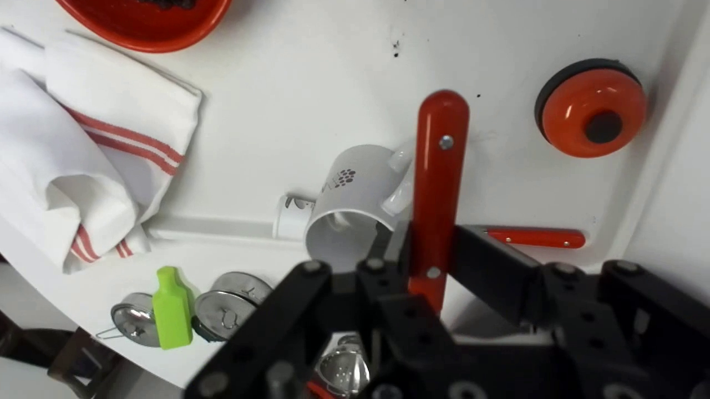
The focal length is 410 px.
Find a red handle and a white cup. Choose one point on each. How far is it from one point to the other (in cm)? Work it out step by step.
Red handle: pixel (442, 128), depth ≈ 13.8 cm
White cup: pixel (366, 192), depth ≈ 31.8 cm
Offset across the image ≈ 2.7 cm
Depth offset = 31.8 - 13.8 = 18.0 cm
Total distance = √(offset across the image² + depth offset²) = √(2.7² + 18.0²) = 18.2 cm
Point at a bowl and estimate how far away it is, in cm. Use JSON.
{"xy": [148, 29], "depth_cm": 30.9}
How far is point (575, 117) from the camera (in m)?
0.287
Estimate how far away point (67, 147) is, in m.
0.361
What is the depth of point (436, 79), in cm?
32.7
